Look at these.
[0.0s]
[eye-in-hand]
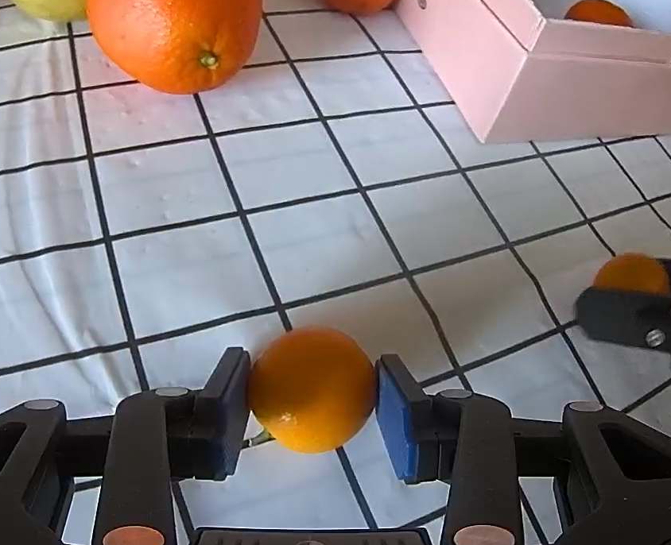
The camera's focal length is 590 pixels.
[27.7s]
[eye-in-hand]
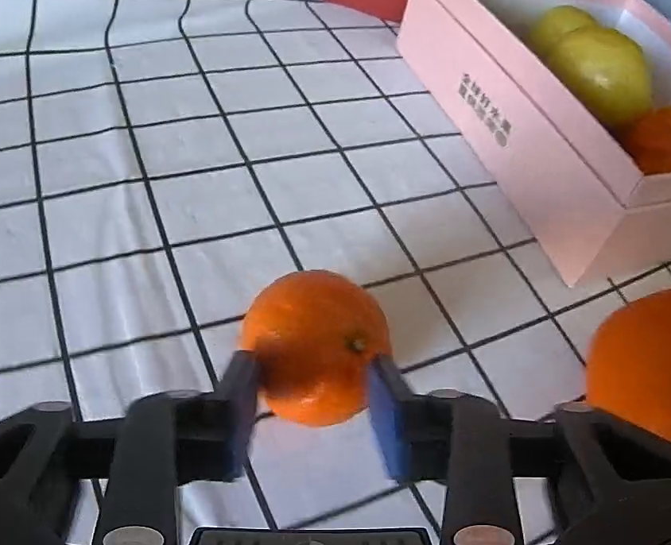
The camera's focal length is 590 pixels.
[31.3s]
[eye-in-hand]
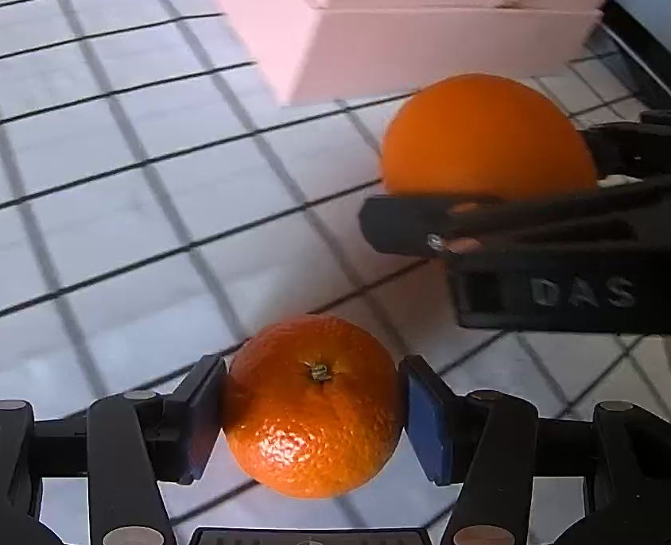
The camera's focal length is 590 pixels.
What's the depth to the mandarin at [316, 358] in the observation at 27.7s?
About 5.9 inches
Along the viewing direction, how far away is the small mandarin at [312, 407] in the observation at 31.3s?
About 4.9 inches
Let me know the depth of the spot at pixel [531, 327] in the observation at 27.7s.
About 9.4 inches
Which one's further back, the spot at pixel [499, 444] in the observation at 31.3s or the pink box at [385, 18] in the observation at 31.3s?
The pink box at [385, 18] in the observation at 31.3s
